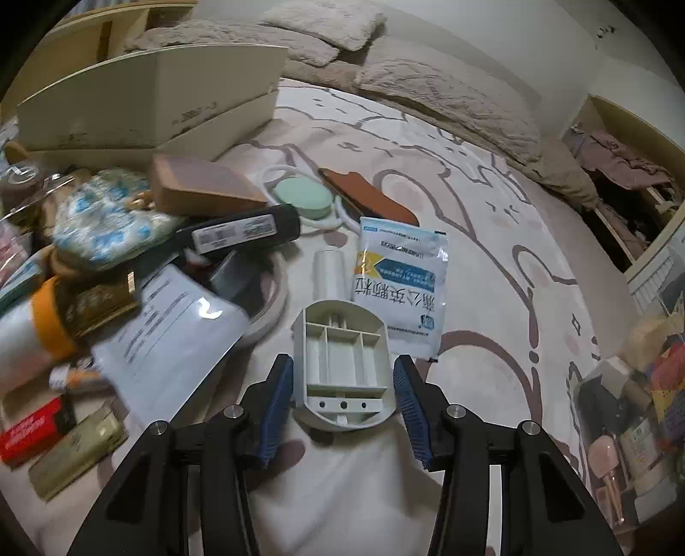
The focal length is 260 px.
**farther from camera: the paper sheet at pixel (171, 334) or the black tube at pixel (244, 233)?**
The black tube

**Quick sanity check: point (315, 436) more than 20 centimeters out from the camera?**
No

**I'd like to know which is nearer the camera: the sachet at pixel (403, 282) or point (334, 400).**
Point (334, 400)

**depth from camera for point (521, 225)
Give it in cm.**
36.5 centimeters

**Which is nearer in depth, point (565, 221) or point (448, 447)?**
Point (448, 447)

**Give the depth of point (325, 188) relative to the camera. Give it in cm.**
22.1 centimeters

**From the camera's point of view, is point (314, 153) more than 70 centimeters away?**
No

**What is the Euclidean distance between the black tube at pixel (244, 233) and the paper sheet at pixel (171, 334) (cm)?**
6.9 centimeters

